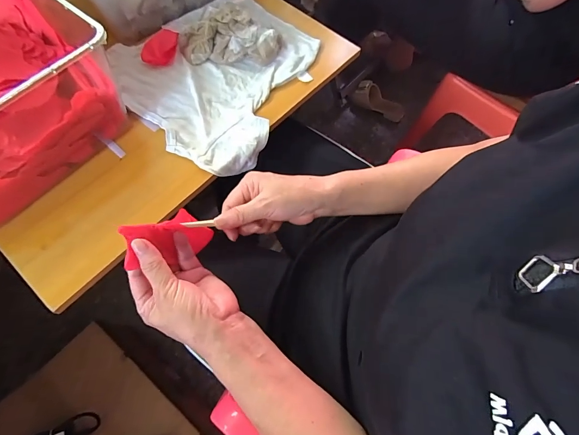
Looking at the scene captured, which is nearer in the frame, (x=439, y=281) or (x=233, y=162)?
(x=439, y=281)

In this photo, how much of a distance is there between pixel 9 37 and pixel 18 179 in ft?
0.688

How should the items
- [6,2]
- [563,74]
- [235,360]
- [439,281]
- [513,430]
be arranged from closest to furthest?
[513,430], [439,281], [235,360], [6,2], [563,74]

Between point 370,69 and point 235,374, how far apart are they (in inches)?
43.56

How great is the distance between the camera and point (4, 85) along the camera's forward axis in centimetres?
36.5

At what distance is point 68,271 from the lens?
0.382 m

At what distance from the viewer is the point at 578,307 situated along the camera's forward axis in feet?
0.485

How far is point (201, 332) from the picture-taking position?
279mm

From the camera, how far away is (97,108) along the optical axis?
385 millimetres

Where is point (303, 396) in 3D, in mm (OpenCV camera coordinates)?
(12, 162, 292)

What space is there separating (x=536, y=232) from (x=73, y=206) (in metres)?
0.485

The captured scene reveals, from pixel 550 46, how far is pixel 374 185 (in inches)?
23.17

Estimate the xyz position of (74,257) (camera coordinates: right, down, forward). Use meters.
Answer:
(-0.267, 0.050, 0.390)

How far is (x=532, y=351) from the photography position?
0.157 m

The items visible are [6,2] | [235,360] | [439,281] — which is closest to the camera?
[439,281]

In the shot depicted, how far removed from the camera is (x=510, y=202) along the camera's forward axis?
0.685 feet

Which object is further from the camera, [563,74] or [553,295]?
[563,74]

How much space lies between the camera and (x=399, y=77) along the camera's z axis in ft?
3.762

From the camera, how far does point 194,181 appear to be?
0.433 meters

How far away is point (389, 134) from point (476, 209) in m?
0.942

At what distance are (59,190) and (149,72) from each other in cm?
23.1

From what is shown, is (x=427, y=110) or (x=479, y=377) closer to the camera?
(x=479, y=377)

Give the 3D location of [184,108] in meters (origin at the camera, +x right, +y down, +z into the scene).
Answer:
(-0.159, -0.165, 0.474)
